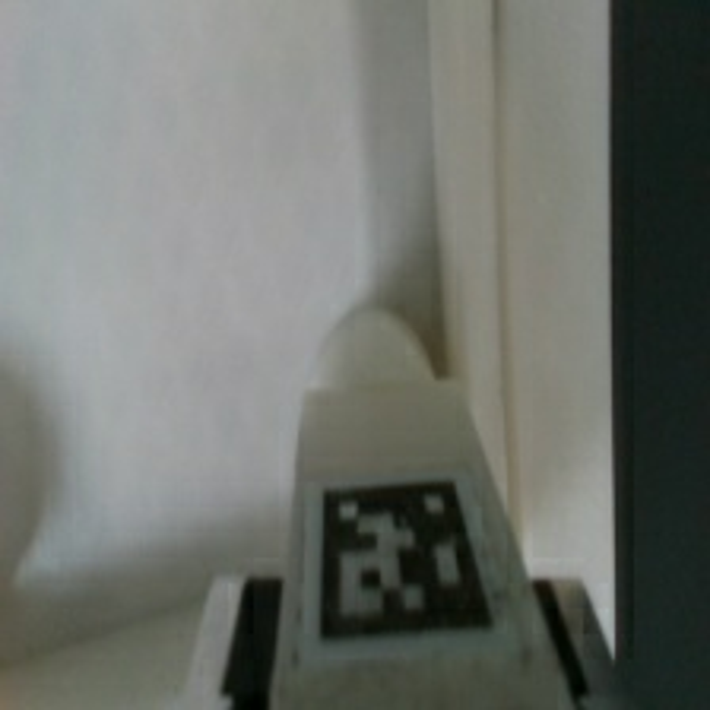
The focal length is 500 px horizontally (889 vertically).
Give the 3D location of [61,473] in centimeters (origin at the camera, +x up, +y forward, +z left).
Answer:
(-1.7, 12.5, 7.4)

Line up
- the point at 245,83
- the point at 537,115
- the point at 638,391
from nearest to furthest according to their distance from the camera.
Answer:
the point at 537,115 < the point at 245,83 < the point at 638,391

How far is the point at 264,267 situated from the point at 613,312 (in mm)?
89

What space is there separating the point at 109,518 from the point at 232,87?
0.068m

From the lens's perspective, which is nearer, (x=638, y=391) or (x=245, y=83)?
(x=245, y=83)

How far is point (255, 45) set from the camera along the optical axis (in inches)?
4.43

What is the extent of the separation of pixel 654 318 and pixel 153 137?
4.99 inches

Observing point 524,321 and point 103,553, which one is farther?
point 103,553

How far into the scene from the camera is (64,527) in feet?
0.416

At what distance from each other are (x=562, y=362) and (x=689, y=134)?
0.186ft

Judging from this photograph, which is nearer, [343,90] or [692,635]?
[343,90]

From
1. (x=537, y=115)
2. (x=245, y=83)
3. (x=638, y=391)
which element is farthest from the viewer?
(x=638, y=391)

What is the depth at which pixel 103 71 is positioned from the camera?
11.1cm

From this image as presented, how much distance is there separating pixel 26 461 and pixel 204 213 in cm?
5.7

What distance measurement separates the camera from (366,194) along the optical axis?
11.9cm

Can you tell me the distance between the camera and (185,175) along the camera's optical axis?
0.116m

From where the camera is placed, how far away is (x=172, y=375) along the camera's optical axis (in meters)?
0.123

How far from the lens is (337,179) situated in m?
0.118

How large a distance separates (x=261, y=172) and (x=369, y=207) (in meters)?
0.026

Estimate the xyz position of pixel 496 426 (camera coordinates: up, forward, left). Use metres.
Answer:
(-0.009, 0.103, -0.028)

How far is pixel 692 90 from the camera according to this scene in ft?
0.403

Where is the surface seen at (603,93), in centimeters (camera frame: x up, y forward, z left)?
(2.7, 9.3, -4.5)

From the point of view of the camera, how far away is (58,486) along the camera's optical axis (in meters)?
0.125
